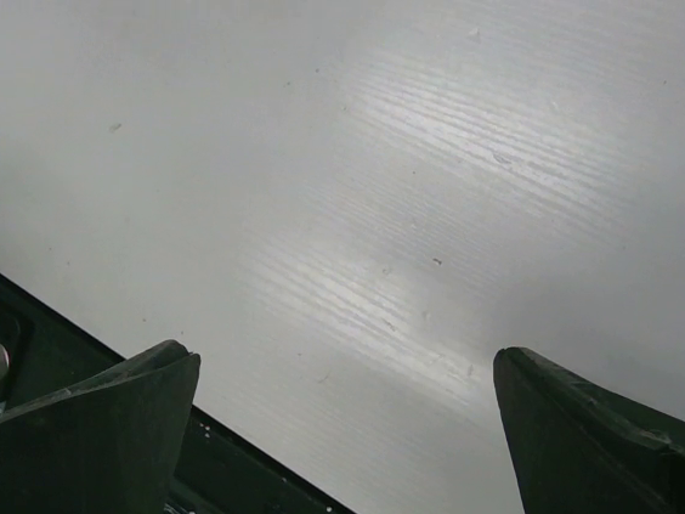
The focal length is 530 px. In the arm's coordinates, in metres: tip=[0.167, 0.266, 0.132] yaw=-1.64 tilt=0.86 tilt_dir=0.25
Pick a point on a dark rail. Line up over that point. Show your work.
Dark rail: pixel (242, 486)
Going straight down, the gripper lands at: (429, 310)
Error right in the picture ~ -0.111 m
Error up in the picture ~ -0.111 m
Picture right, in the arm's axes = (cos(yaw), sin(yaw)) = (cos(-1.64), sin(-1.64)) = (-0.069, -0.998)
Picture up, in the arm's axes = (-sin(yaw), cos(yaw)) = (0.998, -0.069)
Move = error right * picture right + error up * picture up = -0.111 * (-0.069, -0.998) + (-0.111) * (0.998, -0.069) = (-0.103, 0.118) m
Goal = tip + move = (0.167, 0.266) + (-0.103, 0.118) = (0.064, 0.384) m
Distance to move = sqrt((-0.103)**2 + 0.118**2) = 0.157 m
Lined up before the move (within 0.02 m)? 0.157 >= 0.02, so no
